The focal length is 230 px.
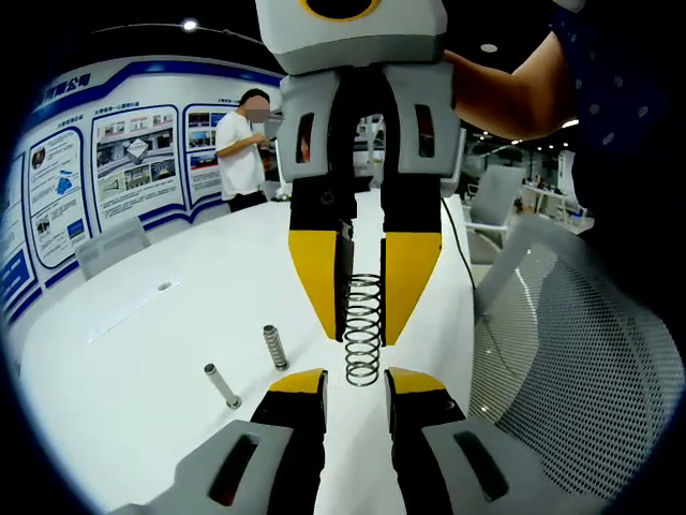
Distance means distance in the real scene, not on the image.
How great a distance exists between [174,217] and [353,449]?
2.303 meters

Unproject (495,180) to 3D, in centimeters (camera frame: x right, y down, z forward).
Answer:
(95.4, -54.3, 119.8)

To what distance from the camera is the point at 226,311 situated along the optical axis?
0.321 metres

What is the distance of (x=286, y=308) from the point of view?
1.087 ft

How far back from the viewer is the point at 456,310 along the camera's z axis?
0.307 m

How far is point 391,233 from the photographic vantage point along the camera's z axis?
0.253 ft

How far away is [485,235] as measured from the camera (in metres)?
1.166

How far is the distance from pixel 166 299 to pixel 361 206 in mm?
876

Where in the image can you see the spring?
(363, 327)

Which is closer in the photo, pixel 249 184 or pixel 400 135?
pixel 400 135

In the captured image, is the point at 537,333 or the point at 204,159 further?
the point at 204,159

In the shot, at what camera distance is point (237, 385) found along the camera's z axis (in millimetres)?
198

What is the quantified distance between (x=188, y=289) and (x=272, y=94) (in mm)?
2998

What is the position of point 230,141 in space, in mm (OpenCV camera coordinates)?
(-870, -895, 1319)

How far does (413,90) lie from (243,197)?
1798 millimetres

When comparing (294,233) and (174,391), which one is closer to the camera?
(294,233)

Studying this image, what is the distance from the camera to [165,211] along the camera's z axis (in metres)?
1.533

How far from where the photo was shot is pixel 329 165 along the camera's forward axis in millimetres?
83
